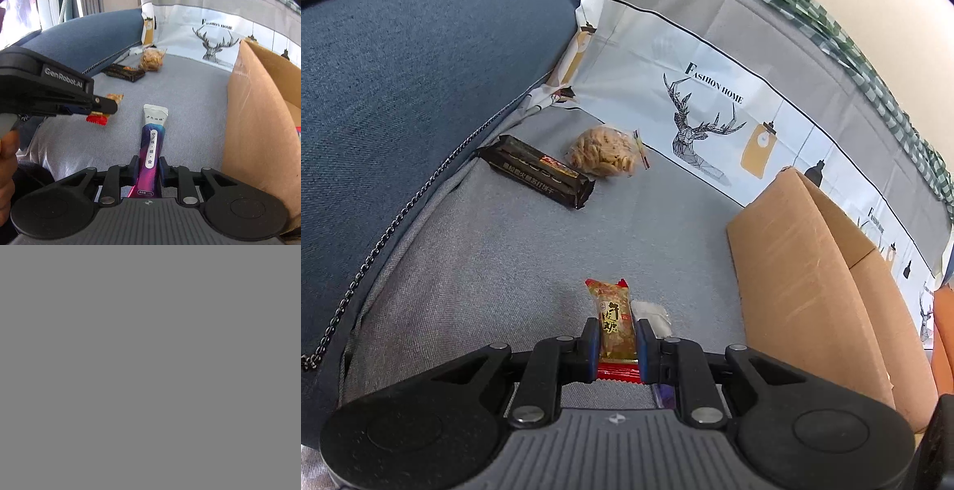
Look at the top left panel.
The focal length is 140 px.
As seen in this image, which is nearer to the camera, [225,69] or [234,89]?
[234,89]

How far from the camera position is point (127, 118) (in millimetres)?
237

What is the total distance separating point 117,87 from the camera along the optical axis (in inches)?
11.79

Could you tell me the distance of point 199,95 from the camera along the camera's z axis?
0.928 feet

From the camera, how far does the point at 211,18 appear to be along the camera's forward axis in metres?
0.391

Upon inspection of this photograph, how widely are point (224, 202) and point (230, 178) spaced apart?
2.8 cm

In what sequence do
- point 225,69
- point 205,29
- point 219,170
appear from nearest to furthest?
1. point 219,170
2. point 225,69
3. point 205,29

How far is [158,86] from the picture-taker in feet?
0.981

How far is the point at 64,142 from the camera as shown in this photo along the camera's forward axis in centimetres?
20.0

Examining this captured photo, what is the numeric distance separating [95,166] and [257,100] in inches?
8.27

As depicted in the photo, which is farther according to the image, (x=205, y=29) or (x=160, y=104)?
(x=205, y=29)

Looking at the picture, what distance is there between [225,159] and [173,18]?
56.3cm

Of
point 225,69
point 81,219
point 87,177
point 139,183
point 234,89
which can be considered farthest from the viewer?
point 225,69

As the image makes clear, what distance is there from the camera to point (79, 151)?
0.626ft

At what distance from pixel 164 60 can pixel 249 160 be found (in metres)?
0.374

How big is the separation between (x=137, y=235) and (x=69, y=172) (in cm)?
17.1

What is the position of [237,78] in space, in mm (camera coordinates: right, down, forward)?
(162, -89, 211)

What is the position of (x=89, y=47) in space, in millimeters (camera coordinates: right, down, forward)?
(-143, -188, 274)

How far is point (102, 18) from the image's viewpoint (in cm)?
29.9

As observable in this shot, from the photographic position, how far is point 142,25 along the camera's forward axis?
0.425m

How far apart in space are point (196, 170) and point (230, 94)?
0.188 metres

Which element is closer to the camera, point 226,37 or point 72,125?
point 72,125

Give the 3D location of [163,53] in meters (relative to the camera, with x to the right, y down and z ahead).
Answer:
(0.033, -0.177, 0.309)
